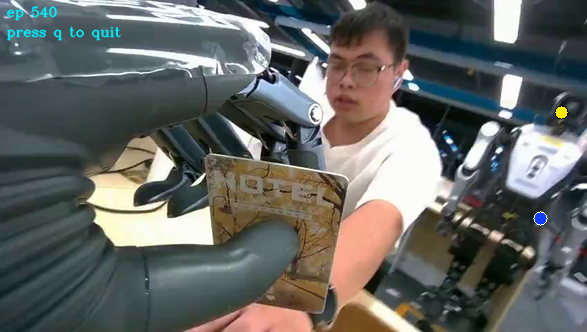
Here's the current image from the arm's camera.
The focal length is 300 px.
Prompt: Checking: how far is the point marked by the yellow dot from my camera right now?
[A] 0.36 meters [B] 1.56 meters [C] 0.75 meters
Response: [B] 1.56 meters

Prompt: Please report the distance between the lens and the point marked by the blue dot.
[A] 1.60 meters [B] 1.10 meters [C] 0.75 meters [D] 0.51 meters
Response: [A] 1.60 meters

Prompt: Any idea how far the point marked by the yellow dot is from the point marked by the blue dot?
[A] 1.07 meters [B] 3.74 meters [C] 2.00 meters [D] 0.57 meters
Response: [D] 0.57 meters

